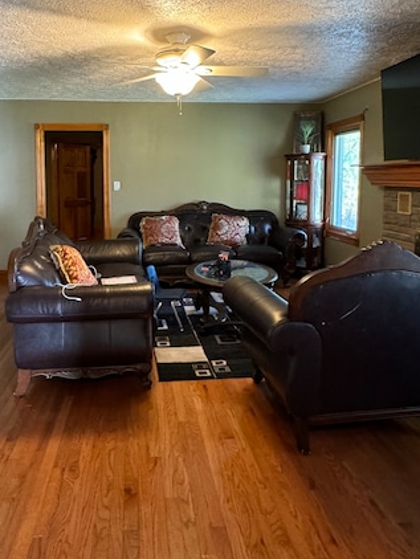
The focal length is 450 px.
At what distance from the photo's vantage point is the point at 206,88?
4.73 m

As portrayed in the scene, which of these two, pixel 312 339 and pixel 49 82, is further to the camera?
pixel 49 82

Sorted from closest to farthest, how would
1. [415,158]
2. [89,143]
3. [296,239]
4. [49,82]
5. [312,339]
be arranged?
[312,339] → [415,158] → [49,82] → [296,239] → [89,143]

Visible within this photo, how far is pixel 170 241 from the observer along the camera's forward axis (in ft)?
18.4

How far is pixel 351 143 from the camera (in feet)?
18.7

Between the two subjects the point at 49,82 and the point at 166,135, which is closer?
the point at 49,82

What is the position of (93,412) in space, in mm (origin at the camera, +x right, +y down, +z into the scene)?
(-710, 758, 2757)

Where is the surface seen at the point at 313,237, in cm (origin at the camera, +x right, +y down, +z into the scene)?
(135, -63, 606)

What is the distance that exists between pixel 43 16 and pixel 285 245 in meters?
3.93

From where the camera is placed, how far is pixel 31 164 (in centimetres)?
577

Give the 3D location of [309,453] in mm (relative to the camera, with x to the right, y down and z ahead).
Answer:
(479, 829, 2420)

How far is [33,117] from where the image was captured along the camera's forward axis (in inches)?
222

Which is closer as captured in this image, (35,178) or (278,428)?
(278,428)

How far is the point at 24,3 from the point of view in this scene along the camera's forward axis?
238 cm

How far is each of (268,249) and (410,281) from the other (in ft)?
11.4

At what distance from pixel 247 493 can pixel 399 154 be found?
319 centimetres

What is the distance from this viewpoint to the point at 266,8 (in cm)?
261

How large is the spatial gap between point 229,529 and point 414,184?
11.0 ft

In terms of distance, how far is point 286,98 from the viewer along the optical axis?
5.82 metres

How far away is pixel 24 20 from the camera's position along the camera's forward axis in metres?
2.66

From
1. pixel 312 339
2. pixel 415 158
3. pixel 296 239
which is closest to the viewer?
pixel 312 339

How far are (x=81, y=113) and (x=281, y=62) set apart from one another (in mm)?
3035

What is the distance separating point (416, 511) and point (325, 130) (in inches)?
199
